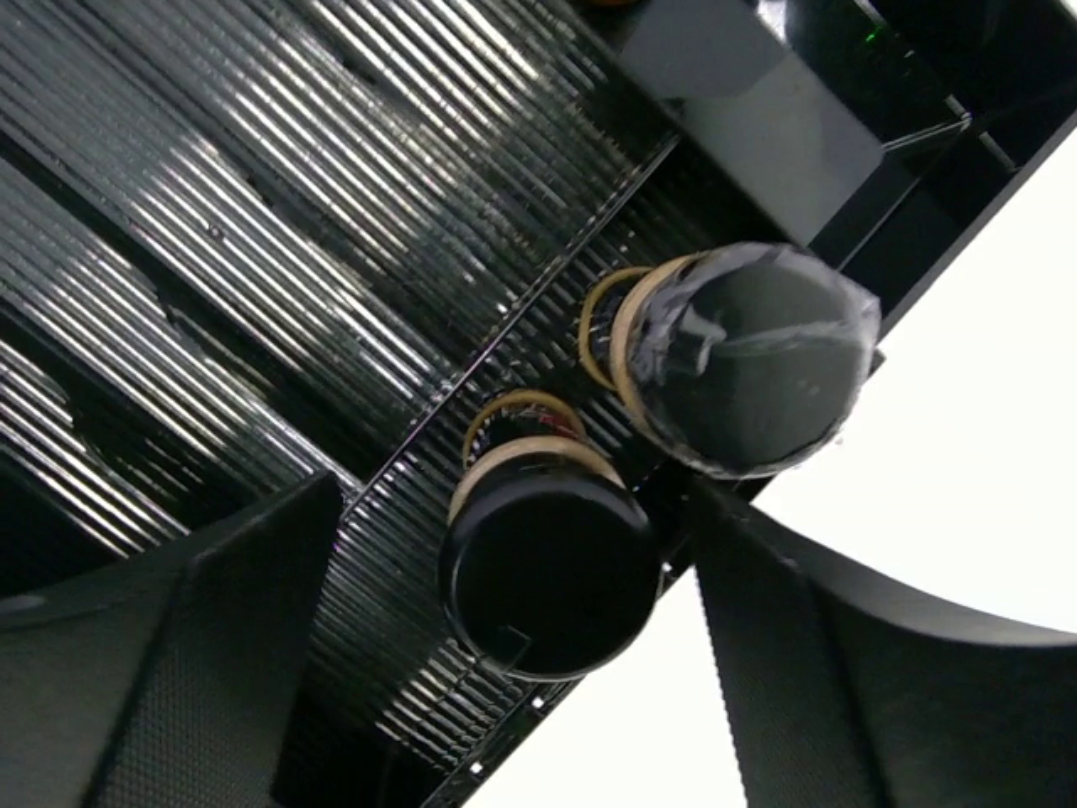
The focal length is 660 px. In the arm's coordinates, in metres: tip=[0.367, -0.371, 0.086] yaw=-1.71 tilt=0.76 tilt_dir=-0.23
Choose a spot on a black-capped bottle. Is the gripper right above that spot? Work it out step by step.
Black-capped bottle: pixel (552, 576)
Spot straight below the gripper: (509, 486)
Error right in the image ≈ 0.006 m
Error up in the image ≈ -0.006 m
Image right, in the arm's axes = (cos(yaw), sin(yaw)) = (cos(-1.71), sin(-1.71)) = (-0.139, -0.990)
Image up, in the arm's axes = (-sin(yaw), cos(yaw)) = (0.990, -0.139)
Move = error right × image right + error up × image up = 0.006 × (-0.139, -0.990) + (-0.006) × (0.990, -0.139) = (-0.007, -0.005) m
Target = tip + move = (0.367, -0.371) + (-0.007, -0.005) = (0.360, -0.376) m
Distance to move = √((-0.007)² + (-0.005)²) = 0.009 m
Lined up (within 0.02 m)? 0.009 < 0.02, so yes
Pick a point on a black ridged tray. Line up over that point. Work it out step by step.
Black ridged tray: pixel (253, 253)
Spot straight below the gripper: (509, 486)
Error right in the image ≈ -0.076 m
Error up in the image ≈ 0.058 m
Image right, in the arm's axes = (cos(yaw), sin(yaw)) = (cos(-1.71), sin(-1.71)) = (-0.139, -0.990)
Image up, in the arm's axes = (-sin(yaw), cos(yaw)) = (0.990, -0.139)
Move = error right × image right + error up × image up = -0.076 × (-0.139, -0.990) + 0.058 × (0.990, -0.139) = (0.068, 0.067) m
Target = tip + move = (0.367, -0.371) + (0.068, 0.067) = (0.435, -0.304) m
Distance to move = √(0.068² + 0.067²) = 0.095 m
Lined up before the move (within 0.02 m)? 0.095 ≥ 0.02, so no
